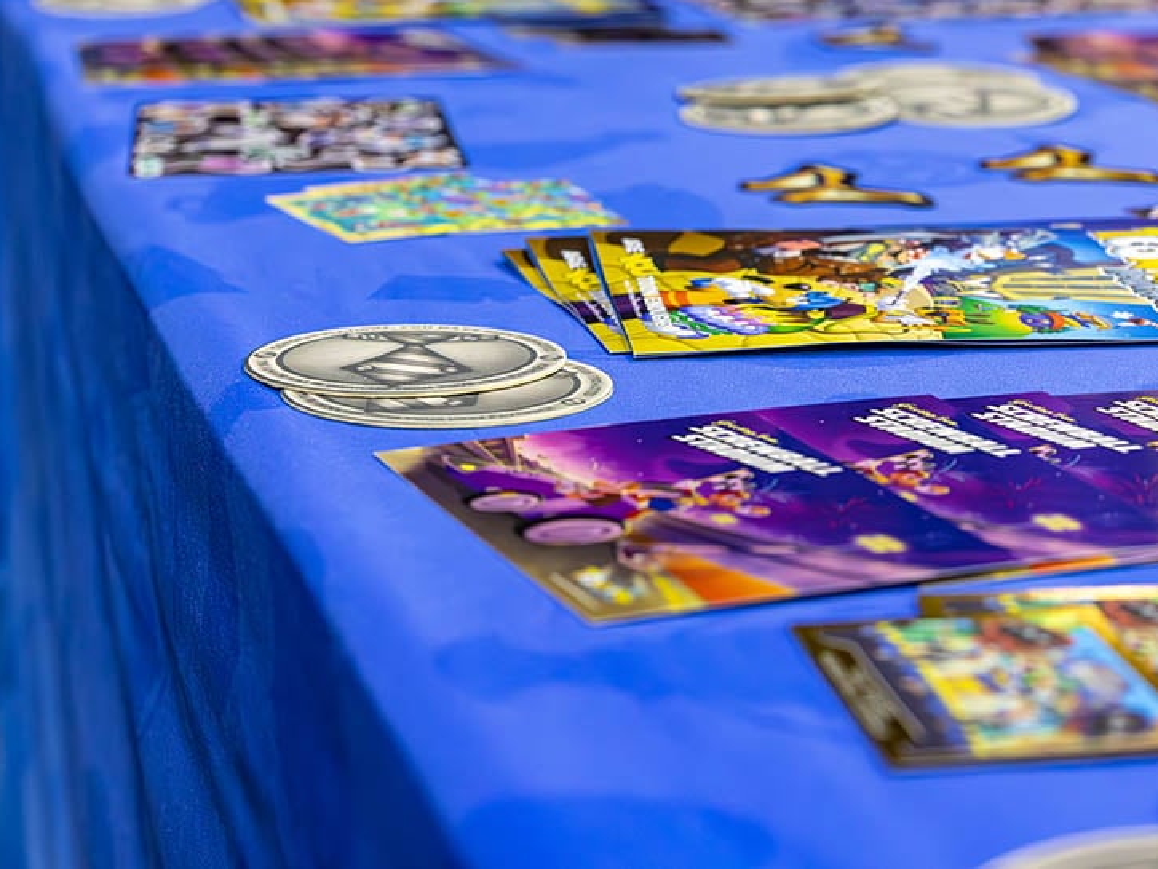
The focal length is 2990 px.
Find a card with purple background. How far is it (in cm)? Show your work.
Pixel: (689, 518)
Endpoints: (379, 456), (1013, 559)
Apparent span = √((1013 - 379)² + (559 - 456)²) = 642 px
Actual span ≈ 14.2 cm
Distance = focal length · actual span / apparent span = 2990 · 14.2 / 642 = 66.1 cm
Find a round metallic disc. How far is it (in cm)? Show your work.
Pixel: (470, 404)
Endpoints: (291, 404), (610, 393)
Apparent span = √((610 - 291)² + (404 - 393)²) = 319 px
Actual span ≈ 7.6 cm
Distance = focal length · actual span / apparent span = 2990 · 7.6 / 319 = 71.2 cm
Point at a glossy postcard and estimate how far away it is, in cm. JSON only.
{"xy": [955, 289], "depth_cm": 81.1}
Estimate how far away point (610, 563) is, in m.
0.64
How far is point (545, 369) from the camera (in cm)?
74.2
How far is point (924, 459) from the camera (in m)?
0.69
